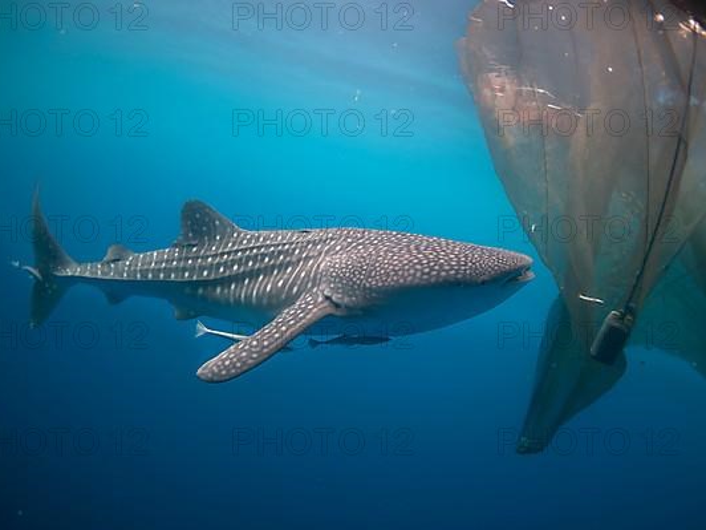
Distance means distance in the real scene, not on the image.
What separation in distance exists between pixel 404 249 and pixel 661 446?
15.9 meters

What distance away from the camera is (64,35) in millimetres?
26079

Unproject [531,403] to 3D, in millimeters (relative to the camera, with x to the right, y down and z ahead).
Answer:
(1879, 1452, 5251)

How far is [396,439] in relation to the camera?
14128 millimetres

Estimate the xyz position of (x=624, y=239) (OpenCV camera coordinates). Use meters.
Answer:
(2.15, -0.20, 3.93)

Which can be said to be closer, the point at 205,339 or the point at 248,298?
the point at 248,298

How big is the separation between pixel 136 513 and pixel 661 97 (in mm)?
13283

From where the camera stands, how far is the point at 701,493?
1491 centimetres

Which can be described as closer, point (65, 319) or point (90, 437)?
point (90, 437)

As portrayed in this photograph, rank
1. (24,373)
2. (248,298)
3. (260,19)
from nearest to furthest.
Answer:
(248,298) → (24,373) → (260,19)

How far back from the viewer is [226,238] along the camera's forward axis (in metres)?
6.92

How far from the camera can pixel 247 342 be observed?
493 cm

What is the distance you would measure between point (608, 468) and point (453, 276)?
1320 centimetres

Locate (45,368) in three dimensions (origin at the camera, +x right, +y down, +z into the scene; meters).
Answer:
(-9.75, 3.29, 16.14)

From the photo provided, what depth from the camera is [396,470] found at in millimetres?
13348

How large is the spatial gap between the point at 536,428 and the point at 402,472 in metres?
8.98

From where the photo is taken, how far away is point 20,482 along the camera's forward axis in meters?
12.6

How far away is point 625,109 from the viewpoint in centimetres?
405

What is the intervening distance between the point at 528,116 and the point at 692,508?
48.5ft

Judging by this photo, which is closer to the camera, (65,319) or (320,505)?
(320,505)

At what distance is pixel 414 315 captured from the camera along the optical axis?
200 inches

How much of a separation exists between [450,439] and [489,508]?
6.58 feet

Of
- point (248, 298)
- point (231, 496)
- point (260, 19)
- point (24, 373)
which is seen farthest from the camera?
point (260, 19)
